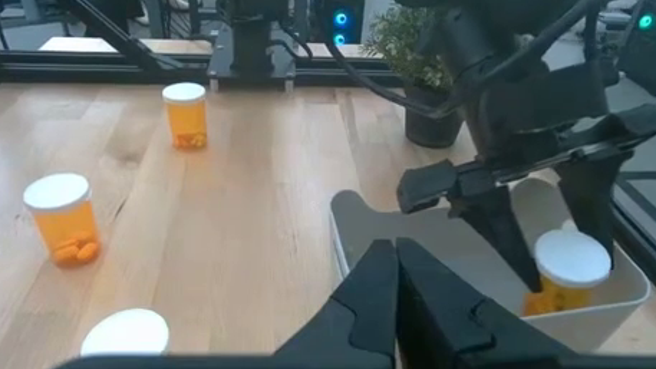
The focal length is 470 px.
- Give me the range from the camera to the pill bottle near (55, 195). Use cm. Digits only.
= 35.2
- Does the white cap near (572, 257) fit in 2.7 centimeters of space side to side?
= no
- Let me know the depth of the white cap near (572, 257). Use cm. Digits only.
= 30.2
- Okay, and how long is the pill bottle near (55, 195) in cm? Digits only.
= 7.5
